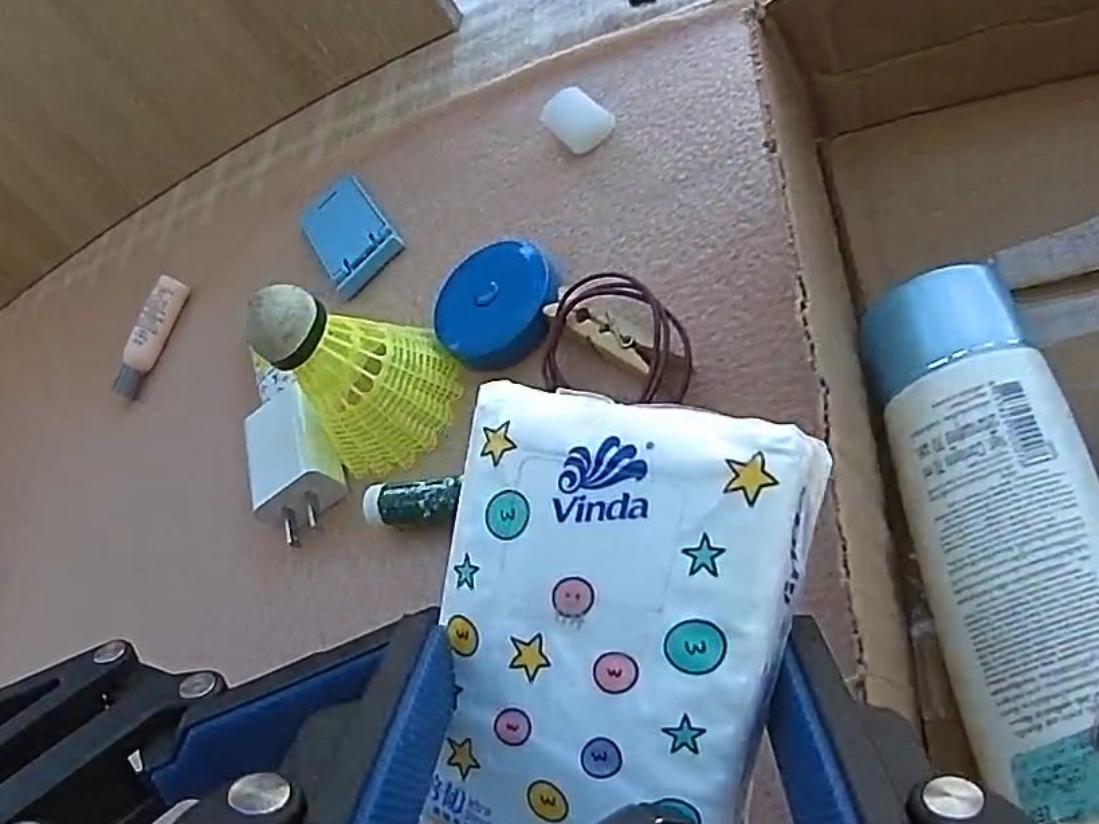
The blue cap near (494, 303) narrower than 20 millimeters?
No.

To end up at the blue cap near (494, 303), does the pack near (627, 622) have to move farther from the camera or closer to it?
farther

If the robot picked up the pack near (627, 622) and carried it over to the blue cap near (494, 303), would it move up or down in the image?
up

